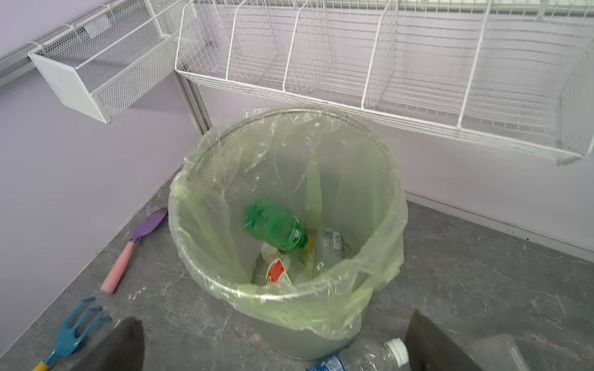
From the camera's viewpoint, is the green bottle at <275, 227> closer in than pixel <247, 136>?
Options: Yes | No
No
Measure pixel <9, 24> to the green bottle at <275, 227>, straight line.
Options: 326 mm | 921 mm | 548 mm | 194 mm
548 mm
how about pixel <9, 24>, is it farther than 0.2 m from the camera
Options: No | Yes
Yes
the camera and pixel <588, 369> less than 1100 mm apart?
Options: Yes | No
Yes
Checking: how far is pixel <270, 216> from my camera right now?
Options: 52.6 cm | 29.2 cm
52.6 cm
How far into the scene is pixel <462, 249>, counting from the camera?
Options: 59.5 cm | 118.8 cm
59.5 cm
